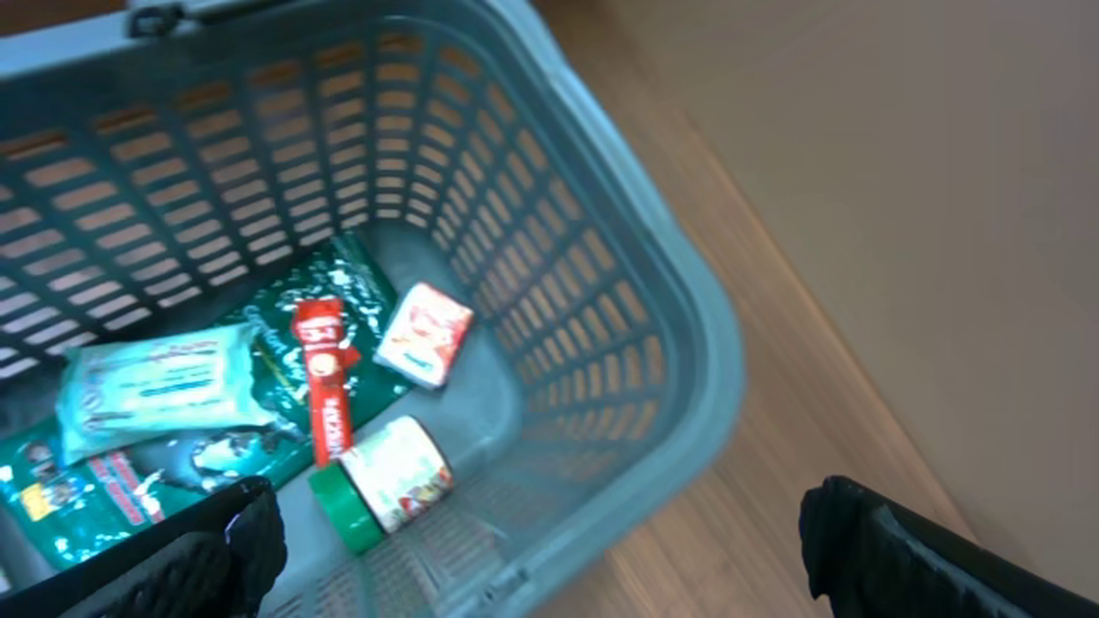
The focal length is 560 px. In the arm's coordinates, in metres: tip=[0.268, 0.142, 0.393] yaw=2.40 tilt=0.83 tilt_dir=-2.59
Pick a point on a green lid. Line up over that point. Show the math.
Green lid: pixel (333, 490)
Where the gripper would land: (414, 502)
Offset right in the image: about -0.054 m
Offset up in the image: about 0.007 m
Image right, in the arm's axes = (cos(yaw), sin(yaw)) = (cos(2.40), sin(2.40)) = (-0.737, 0.675)
Image up, in the arm's axes = (-sin(yaw), cos(yaw)) = (-0.675, -0.737)
Move = offset right * image right + offset up * image up = -0.054 * (-0.737, 0.675) + 0.007 * (-0.675, -0.737) = (0.035, -0.042) m
Target = tip + move = (0.268, 0.142) + (0.035, -0.042) = (0.303, 0.100) m
Distance to move = sqrt(0.035^2 + (-0.042)^2) = 0.055 m
Lined up to begin with (within 0.02 m)? 0.055 >= 0.02, so no
